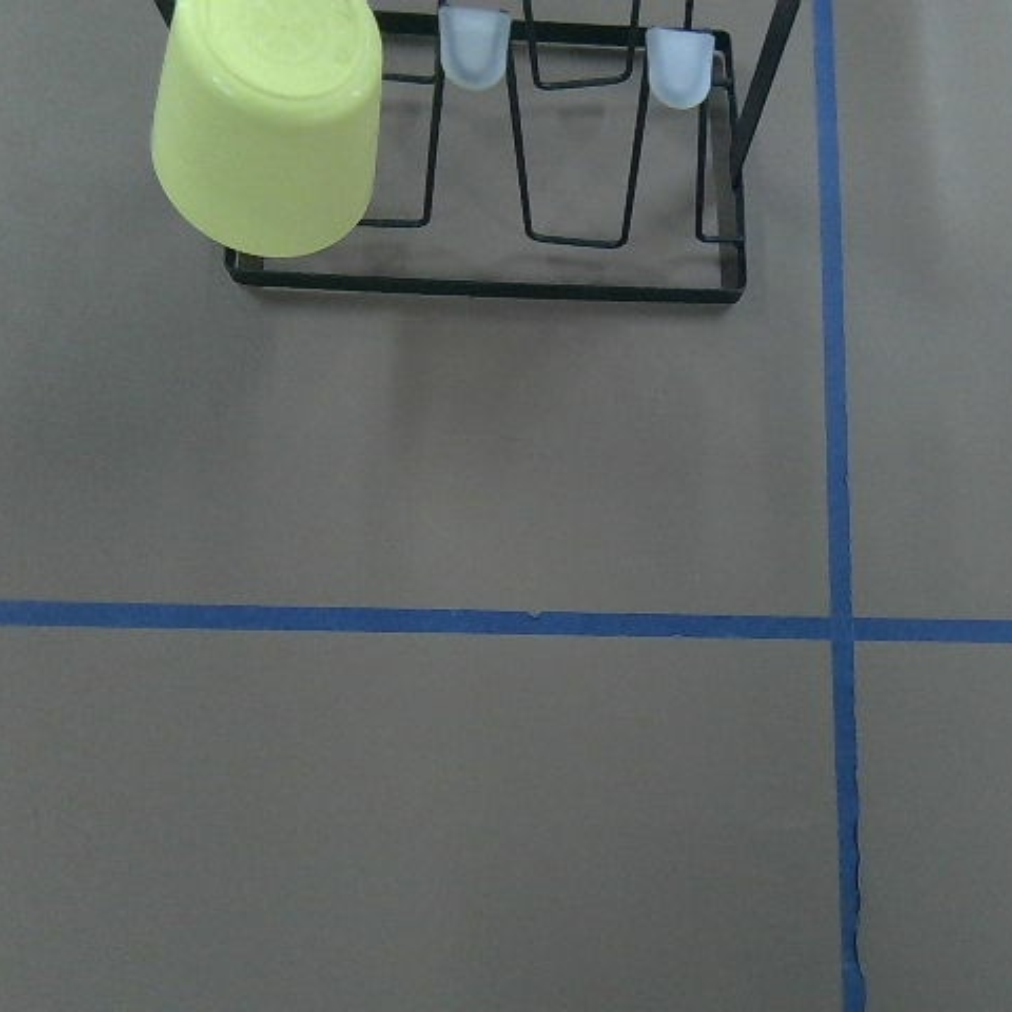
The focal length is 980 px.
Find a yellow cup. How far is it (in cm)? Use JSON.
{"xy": [266, 121], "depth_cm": 28.0}
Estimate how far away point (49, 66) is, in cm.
43.9
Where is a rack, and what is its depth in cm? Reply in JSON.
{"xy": [726, 135], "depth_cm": 46.8}
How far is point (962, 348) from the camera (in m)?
0.46
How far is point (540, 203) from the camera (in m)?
0.45
